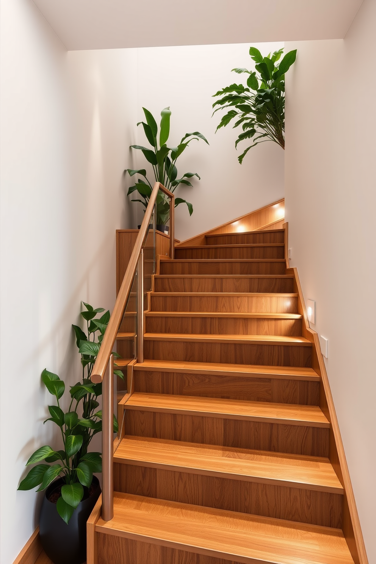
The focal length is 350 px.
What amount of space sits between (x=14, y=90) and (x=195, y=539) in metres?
2.10

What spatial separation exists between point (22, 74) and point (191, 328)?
1.82m

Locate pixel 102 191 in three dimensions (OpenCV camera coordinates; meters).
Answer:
(-0.74, -0.79, 3.07)

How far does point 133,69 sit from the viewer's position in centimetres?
445

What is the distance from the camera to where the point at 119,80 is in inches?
146

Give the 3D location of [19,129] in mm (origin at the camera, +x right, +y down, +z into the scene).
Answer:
(-774, -700, 1629)

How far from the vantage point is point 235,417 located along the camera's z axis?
1.90 meters

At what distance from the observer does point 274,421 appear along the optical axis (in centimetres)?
186

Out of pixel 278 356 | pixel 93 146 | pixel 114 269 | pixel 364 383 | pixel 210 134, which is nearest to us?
pixel 364 383

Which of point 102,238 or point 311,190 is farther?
point 102,238

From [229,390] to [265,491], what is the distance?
61cm

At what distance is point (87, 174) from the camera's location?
2641mm

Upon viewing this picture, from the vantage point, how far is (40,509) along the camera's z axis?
1.82 metres

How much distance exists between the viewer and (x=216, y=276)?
303cm

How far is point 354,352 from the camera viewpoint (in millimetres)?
1561

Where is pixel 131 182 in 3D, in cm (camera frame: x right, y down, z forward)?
(-68, -118, 423)

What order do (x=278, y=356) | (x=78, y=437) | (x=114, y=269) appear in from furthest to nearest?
(x=114, y=269), (x=278, y=356), (x=78, y=437)

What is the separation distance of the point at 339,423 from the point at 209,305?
4.35 feet

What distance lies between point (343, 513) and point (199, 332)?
1.38 m

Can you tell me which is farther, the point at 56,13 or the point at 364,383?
the point at 56,13

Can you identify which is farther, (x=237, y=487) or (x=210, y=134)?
(x=210, y=134)

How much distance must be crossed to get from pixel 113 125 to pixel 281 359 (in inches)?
107

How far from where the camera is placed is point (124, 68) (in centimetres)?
397
